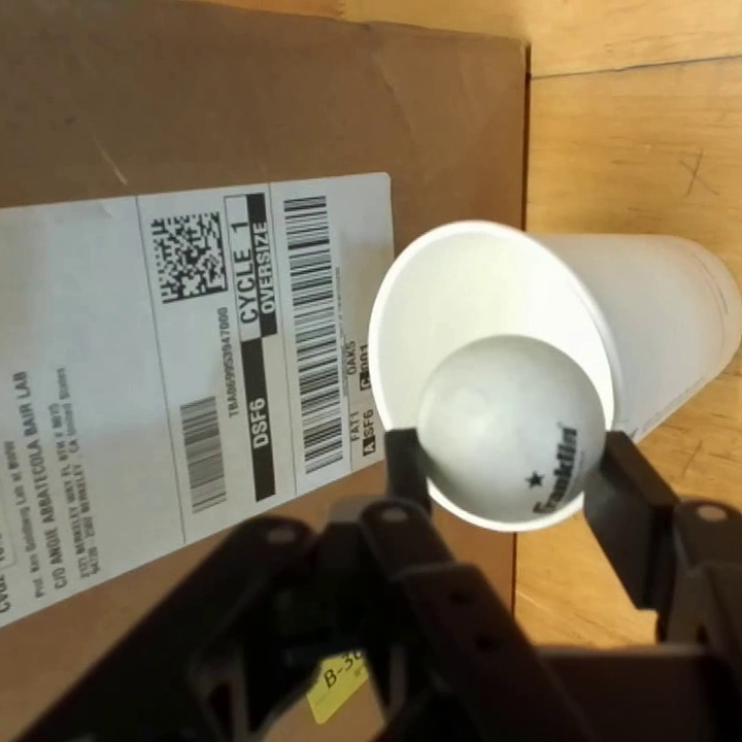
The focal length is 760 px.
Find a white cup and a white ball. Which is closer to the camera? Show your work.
White cup: at (627, 297), depth ≈ 19.5 cm
White ball: at (512, 420), depth ≈ 15.4 cm
Depths: 15.4 < 19.5
Closer to the camera: white ball
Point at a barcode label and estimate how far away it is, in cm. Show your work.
Pixel: (200, 426)
Edge pixels: (198, 400), (209, 506)
Size in pixels = √((209 − 198)² + (506 − 400)²) = 107 px
Real size ≈ 3.3 cm
Distance from the camera = focal length × real size ÷ size in pixels = 760 × 3.3 ÷ 107 = 23.4 cm
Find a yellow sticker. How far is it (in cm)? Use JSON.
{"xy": [342, 673], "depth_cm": 28.6}
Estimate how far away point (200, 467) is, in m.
0.222
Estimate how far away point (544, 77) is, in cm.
29.6
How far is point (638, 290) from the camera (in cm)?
20.2
